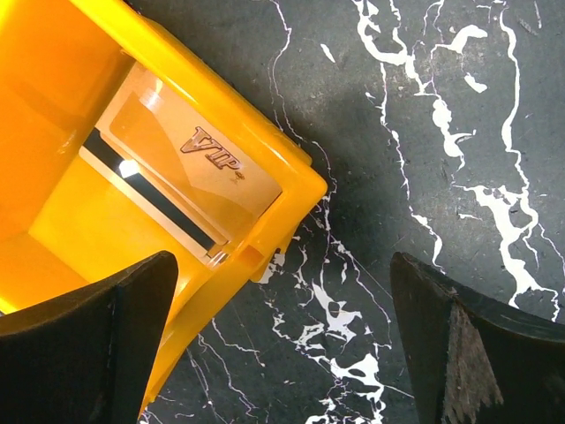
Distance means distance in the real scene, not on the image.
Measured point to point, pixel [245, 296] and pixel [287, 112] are 105 mm apart.
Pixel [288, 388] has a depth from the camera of 231 mm.
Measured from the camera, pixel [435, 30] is 169 mm away.
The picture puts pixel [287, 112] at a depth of 190 mm.
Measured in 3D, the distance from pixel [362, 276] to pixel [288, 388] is 87 mm.
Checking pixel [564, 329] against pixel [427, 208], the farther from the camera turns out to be pixel [427, 208].
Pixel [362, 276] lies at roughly 205 mm from the camera.
